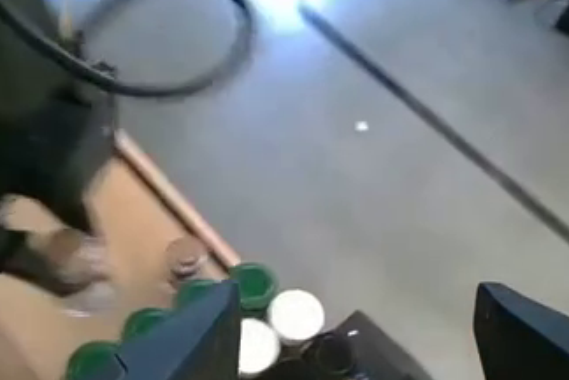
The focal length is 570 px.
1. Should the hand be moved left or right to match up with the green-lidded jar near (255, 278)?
Left.
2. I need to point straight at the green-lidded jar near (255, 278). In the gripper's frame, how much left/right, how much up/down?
Left by 56 millimetres, then down by 173 millimetres.
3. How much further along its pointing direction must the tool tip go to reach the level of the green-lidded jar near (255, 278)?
340 millimetres.
